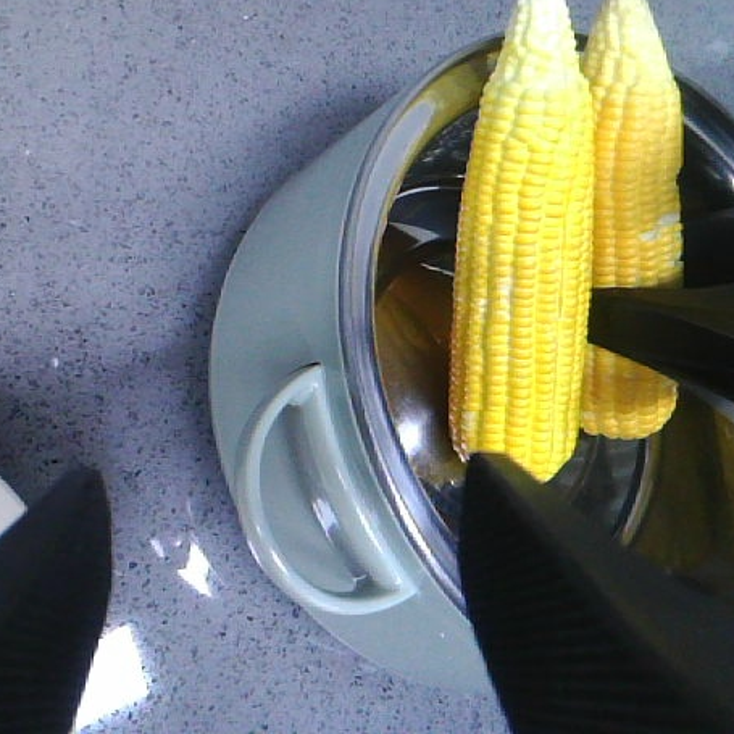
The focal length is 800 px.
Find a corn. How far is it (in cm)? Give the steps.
Position in the image: (523, 216)
Edge pixels: (458, 223), (588, 233)
Apparent size = √((588 - 458)² + (233 - 223)²) = 130 px
Real size ≈ 4.4 cm
Depth = focal length × real size / apparent size = 800 × 4.4 / 130 = 27.1 cm
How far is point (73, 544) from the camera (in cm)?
9.9
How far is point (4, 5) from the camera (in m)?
0.359
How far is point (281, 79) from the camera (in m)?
0.411
